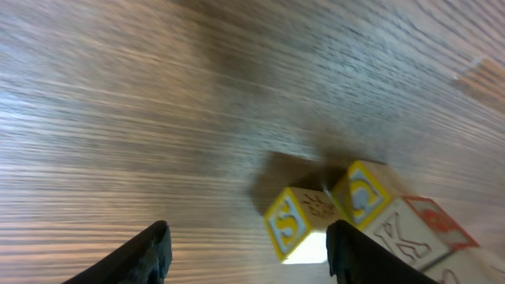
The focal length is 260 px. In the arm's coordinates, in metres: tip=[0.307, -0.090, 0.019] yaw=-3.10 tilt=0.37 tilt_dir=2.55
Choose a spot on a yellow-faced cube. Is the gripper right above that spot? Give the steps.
Yellow-faced cube: pixel (302, 212)
Where the gripper would land: (230, 173)
Error right in the image ~ 0.030 m
Error up in the image ~ -0.018 m
Image right, in the arm's axes = (cos(yaw), sin(yaw)) = (cos(-3.10), sin(-3.10)) = (-0.999, -0.042)
Image up, in the arm's axes = (-sin(yaw), cos(yaw)) = (0.042, -0.999)
Move = error right * image right + error up * image up = 0.030 * (-0.999, -0.042) + (-0.018) * (0.042, -0.999) = (-0.031, 0.017) m
Goal = tip + move = (0.307, -0.090) + (-0.031, 0.017) = (0.276, -0.073) m
Length of the move = sqrt((-0.031)**2 + 0.017**2) = 0.035 m
Lined up (within 0.02 m)? 0.035 >= 0.02, so no
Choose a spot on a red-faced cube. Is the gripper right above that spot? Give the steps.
Red-faced cube: pixel (413, 229)
Where the gripper would land: (230, 173)
Error right in the image ~ 0.070 m
Error up in the image ~ -0.011 m
Image right, in the arm's axes = (cos(yaw), sin(yaw)) = (cos(-3.10), sin(-3.10)) = (-0.999, -0.042)
Image up, in the arm's axes = (-sin(yaw), cos(yaw)) = (0.042, -0.999)
Move = error right * image right + error up * image up = 0.070 * (-0.999, -0.042) + (-0.011) * (0.042, -0.999) = (-0.070, 0.008) m
Goal = tip + move = (0.307, -0.090) + (-0.070, 0.008) = (0.237, -0.082) m
Length of the move = sqrt((-0.070)**2 + 0.008**2) = 0.070 m
Lined up (within 0.02 m)? 0.070 >= 0.02, so no
